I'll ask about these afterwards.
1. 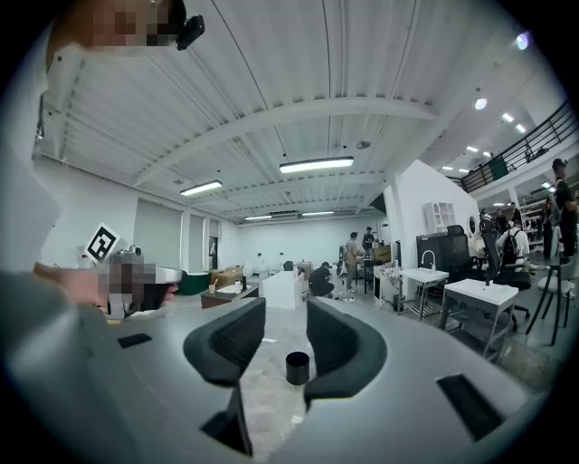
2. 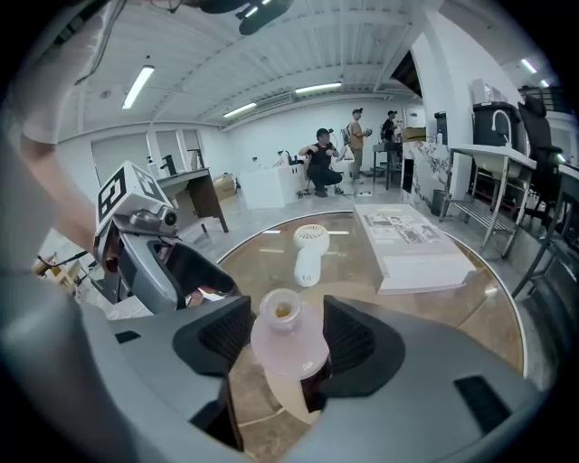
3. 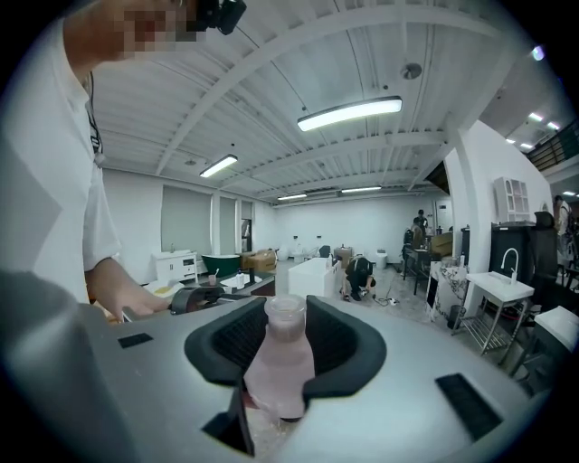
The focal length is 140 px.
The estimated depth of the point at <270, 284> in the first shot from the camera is 2.92 m.
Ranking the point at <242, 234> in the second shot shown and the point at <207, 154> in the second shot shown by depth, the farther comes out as the point at <207, 154> in the second shot shown.
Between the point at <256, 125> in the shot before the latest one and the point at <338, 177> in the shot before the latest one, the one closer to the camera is the point at <338, 177> in the shot before the latest one.
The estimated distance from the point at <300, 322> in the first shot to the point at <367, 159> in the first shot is 3.33 m.
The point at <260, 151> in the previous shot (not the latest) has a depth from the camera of 4.87 m.
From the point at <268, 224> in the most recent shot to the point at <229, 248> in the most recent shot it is 2.02 m.
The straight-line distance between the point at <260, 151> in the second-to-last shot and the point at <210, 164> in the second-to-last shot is 1.96 m.
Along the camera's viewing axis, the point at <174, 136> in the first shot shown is 1.46 m out.
